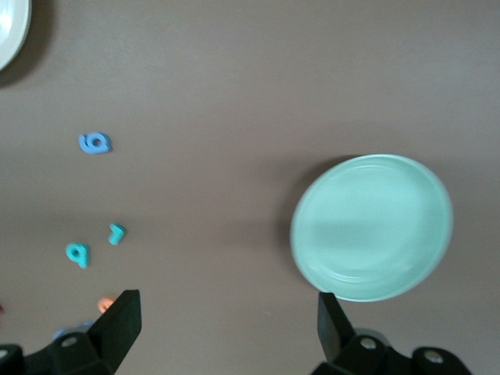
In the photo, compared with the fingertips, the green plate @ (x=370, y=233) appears higher.
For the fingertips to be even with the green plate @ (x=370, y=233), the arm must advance 0.232 meters.
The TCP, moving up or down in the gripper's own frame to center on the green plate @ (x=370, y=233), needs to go 0.027 meters down.
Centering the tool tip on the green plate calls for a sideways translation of 0.170 meters to the right.
